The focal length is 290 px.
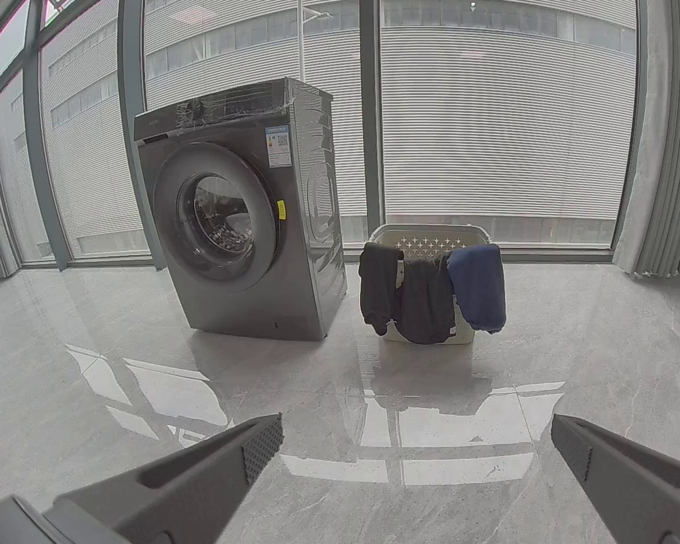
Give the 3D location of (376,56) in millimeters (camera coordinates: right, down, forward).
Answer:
(120, -957, 1125)

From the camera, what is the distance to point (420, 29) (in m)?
1.122

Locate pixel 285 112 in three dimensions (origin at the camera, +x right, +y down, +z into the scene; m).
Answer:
(-0.154, -0.407, 0.712)

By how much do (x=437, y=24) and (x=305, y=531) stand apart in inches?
74.15

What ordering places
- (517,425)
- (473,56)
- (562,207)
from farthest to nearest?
(562,207), (473,56), (517,425)

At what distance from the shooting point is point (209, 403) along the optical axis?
0.835m

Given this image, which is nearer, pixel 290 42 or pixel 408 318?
pixel 408 318

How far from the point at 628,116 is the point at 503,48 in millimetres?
814

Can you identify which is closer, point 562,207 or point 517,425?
point 517,425

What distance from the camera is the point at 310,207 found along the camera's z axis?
2.914 ft

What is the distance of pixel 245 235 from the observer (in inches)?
39.01

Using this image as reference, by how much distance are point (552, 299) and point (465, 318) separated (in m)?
0.619

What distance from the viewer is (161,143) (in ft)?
2.776

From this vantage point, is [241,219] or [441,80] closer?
[241,219]

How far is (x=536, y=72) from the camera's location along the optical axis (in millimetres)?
1058

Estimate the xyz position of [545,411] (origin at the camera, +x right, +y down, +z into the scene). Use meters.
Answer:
(0.521, 0.378, 0.603)

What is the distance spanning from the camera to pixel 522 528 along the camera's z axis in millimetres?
380

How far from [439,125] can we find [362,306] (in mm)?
1020

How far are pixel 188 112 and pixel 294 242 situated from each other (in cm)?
49.8

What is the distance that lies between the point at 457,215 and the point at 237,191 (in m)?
1.134

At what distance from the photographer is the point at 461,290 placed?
2.489 feet

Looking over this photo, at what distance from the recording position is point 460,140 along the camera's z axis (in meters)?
1.311

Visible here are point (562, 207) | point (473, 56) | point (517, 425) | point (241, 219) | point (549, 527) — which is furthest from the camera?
point (562, 207)
